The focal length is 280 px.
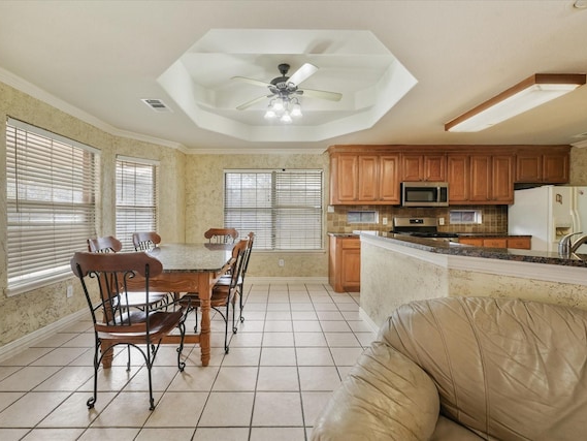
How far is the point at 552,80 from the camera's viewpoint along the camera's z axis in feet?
7.59

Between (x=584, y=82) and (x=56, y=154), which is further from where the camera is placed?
(x=56, y=154)

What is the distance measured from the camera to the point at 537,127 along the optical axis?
367cm

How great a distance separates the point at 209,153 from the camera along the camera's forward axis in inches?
191

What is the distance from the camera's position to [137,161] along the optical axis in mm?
4027

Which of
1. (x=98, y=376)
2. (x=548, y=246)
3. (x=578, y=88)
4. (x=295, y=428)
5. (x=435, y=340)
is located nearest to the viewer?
(x=435, y=340)

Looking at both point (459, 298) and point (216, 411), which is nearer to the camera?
point (459, 298)

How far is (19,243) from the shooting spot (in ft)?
8.00

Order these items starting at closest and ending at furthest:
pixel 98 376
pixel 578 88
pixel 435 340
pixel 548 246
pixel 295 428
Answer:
1. pixel 435 340
2. pixel 295 428
3. pixel 98 376
4. pixel 578 88
5. pixel 548 246

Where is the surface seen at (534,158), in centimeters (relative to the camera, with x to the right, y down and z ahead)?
(383, -99, 458)

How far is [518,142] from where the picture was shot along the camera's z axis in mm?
4375

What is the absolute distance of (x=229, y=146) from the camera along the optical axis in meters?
4.66

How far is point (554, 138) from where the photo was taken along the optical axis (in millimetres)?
4167

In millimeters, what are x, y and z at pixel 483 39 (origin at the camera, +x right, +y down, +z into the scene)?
(1230, -1174, 1860)

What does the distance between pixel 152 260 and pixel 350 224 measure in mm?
3810

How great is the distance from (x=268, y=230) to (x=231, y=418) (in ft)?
11.4

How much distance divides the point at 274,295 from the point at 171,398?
2.38 metres

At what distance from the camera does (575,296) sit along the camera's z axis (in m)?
1.31

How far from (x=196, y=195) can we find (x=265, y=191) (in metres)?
1.21

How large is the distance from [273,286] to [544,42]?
4.10 metres

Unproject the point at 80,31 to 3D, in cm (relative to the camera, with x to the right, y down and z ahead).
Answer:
(-138, -122, 176)

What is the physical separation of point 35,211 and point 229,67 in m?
2.38

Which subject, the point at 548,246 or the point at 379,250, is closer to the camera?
the point at 379,250
